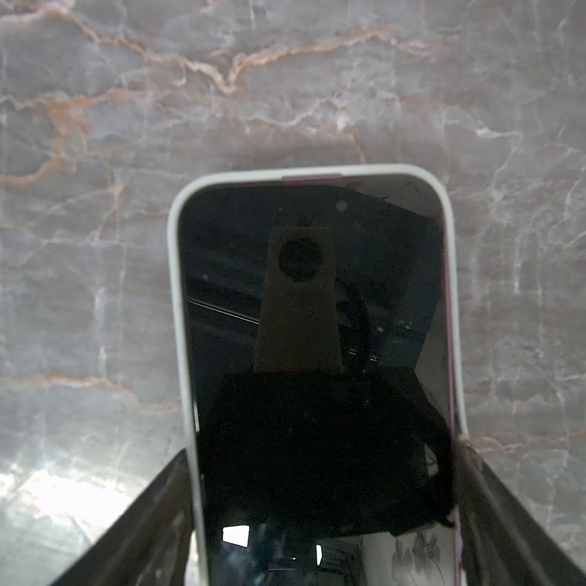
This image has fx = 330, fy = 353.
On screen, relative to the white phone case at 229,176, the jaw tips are lower.
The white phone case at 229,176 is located 81 mm from the end effector's fingertips.
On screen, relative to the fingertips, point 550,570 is lower.
